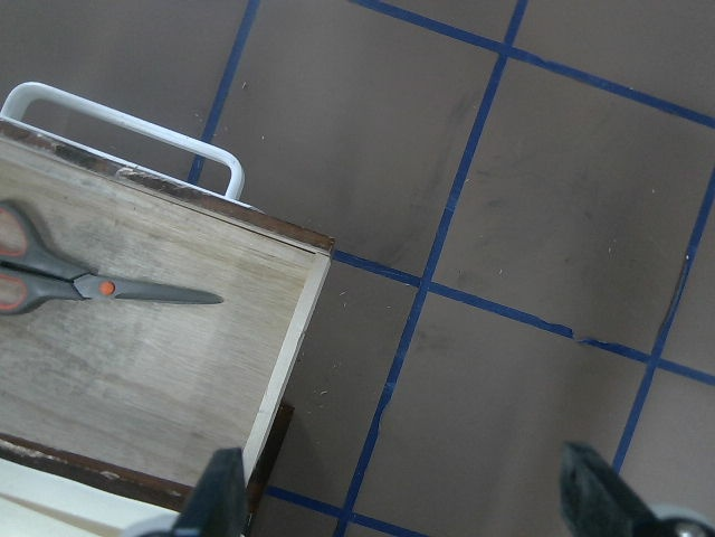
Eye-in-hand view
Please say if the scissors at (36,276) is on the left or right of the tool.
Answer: Left, judging by the image.
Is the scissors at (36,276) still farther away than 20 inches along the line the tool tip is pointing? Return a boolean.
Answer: false
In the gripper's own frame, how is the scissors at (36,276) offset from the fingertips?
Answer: The gripper should go 9.5 inches left, 1.2 inches up and 8.2 inches forward.
